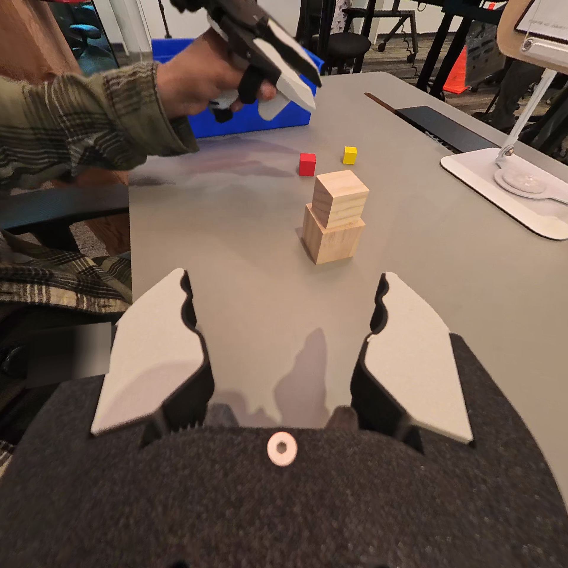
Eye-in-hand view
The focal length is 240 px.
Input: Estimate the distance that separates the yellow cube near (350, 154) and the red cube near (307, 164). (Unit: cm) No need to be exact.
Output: 9 centimetres
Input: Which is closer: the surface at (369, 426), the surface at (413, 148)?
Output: the surface at (369, 426)
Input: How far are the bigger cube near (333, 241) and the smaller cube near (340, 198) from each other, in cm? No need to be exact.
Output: 5 centimetres
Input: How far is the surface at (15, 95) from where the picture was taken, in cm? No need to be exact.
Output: 26 centimetres
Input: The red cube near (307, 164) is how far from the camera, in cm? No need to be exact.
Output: 38 centimetres
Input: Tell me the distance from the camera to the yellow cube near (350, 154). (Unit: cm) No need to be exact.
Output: 41 centimetres
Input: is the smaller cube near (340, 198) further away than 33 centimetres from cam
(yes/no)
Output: no
